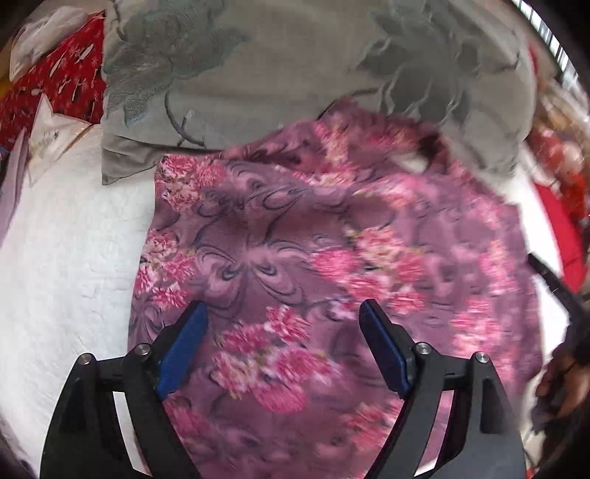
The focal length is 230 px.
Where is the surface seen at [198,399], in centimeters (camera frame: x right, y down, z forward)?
(-5.0, 9.2, 10.1)

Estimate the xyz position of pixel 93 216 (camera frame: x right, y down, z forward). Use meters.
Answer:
(-0.193, -0.025, 0.167)

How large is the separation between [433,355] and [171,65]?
0.260m

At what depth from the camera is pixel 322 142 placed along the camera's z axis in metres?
0.162

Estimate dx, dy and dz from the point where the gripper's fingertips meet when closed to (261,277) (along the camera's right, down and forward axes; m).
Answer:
(-0.013, -0.014, 0.001)

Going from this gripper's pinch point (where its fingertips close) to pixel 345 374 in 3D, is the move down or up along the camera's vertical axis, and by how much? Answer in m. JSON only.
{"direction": "down", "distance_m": 0.035}

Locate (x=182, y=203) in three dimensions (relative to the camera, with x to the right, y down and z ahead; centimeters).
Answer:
(-7.8, -2.9, 16.0)

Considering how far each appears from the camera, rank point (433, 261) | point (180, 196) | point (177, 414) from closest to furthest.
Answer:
point (177, 414), point (433, 261), point (180, 196)

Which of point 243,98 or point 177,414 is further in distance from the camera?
point 243,98

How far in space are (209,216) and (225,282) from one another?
2.02 inches

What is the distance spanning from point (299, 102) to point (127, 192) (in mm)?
182

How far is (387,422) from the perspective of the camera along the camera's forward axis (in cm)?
8.0

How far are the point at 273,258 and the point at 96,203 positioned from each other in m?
0.200

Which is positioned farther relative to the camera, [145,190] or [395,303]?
[145,190]

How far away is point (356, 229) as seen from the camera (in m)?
0.143

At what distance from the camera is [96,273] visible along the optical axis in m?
0.143

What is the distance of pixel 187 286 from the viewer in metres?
0.134

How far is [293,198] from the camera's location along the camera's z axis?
153 mm

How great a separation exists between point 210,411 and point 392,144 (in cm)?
24.3

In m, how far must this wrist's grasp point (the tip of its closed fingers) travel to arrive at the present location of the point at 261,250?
0.034

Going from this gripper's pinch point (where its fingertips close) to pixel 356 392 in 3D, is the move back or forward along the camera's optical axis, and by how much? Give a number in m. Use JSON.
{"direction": "back", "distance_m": 0.036}

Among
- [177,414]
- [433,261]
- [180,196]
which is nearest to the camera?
[177,414]

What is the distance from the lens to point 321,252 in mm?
137

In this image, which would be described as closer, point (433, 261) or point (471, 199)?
point (433, 261)

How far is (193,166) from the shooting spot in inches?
6.35

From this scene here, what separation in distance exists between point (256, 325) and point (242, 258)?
4.3 centimetres

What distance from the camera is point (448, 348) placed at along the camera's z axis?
105mm
